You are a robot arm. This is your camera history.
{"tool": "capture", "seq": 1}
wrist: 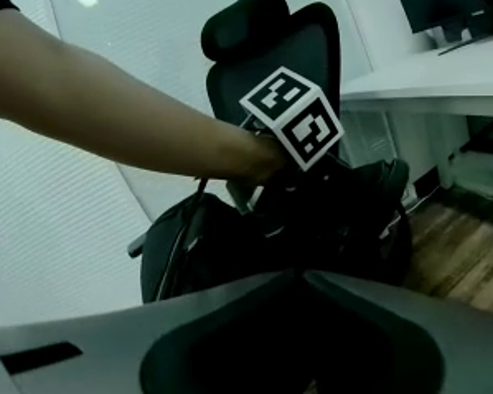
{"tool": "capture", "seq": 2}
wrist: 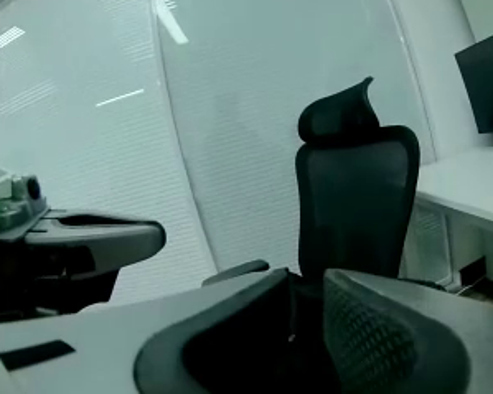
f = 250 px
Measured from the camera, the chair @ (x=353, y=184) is 70.7 centimeters away.
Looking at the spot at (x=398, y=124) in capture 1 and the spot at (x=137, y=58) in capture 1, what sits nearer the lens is the spot at (x=137, y=58) in capture 1.
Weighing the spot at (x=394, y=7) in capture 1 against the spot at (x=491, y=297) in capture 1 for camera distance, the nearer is the spot at (x=491, y=297) in capture 1.
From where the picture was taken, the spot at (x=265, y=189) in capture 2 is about 114.9 centimeters away.
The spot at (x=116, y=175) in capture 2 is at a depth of 119.2 centimeters.
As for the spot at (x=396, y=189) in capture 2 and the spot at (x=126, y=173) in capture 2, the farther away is the spot at (x=126, y=173) in capture 2.
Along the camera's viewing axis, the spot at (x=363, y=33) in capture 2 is 98.1 centimeters out.
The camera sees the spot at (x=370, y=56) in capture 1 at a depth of 97.1 centimeters.
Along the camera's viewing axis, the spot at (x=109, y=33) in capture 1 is 81.9 centimeters out.
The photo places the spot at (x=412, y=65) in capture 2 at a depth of 97.6 centimeters.
